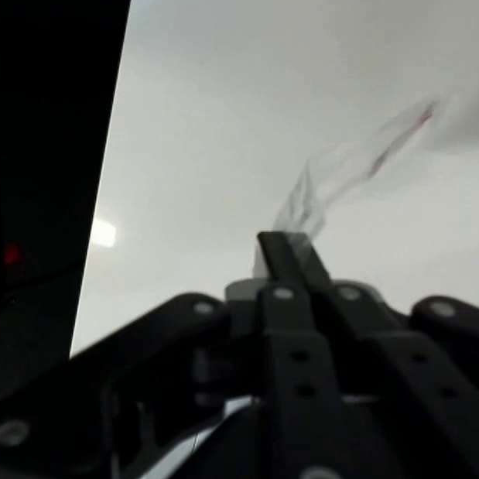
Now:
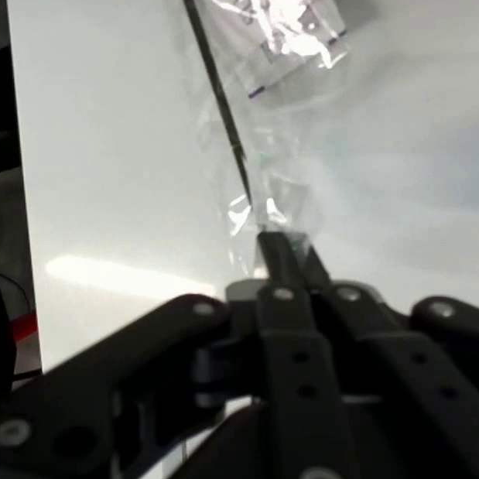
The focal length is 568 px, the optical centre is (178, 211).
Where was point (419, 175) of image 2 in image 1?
[372, 243]
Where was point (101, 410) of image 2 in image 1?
on the gripper
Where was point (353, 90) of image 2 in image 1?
[348, 188]
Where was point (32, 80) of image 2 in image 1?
[126, 113]
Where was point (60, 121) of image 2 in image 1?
[142, 146]
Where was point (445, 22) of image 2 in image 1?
[406, 169]
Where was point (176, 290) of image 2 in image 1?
[201, 274]
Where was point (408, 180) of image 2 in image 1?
[366, 245]
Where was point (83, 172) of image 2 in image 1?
[151, 184]
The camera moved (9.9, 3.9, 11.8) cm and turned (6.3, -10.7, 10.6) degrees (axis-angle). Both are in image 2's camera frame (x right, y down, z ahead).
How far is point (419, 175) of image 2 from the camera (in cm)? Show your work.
Same point in image 1: (372, 243)
Lens distortion: small
Without the rotation = (372, 243) rotated by (-6.3, 10.7, -10.6) degrees = (511, 261)
Parallax in x = 511 - 419 = 92 px
Pixels from centre = 511 - 178 = 333 px
Depth = (focal length * move right - pixels from centre * move ahead) / parallax = (568 * 9.9 - 333 * 11.8) / 92 = (5623.2 - 3929.4) / 92 = 1693.8 / 92 = 18.4 cm
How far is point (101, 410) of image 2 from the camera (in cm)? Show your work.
Same point in image 1: it moves with the camera, so can't triangulate
Depth ~ 9.1 cm
